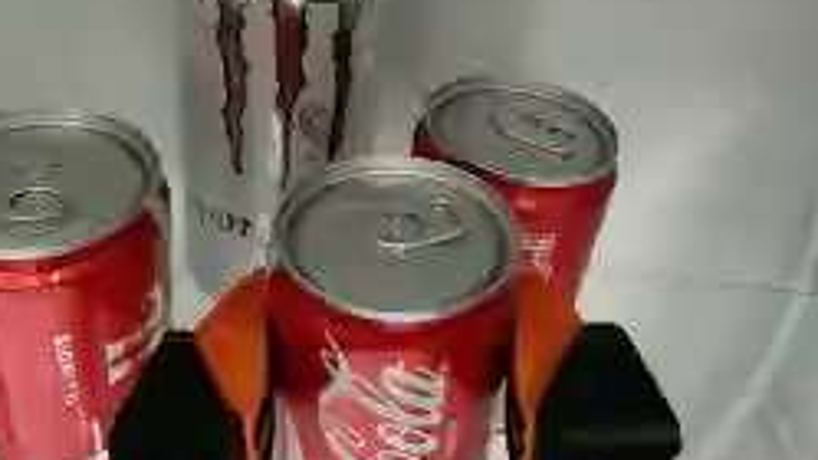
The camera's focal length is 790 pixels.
Operator: The silver lid at (x=386, y=234) less wide than 0.03 m? Format: JSON
Robot: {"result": false}
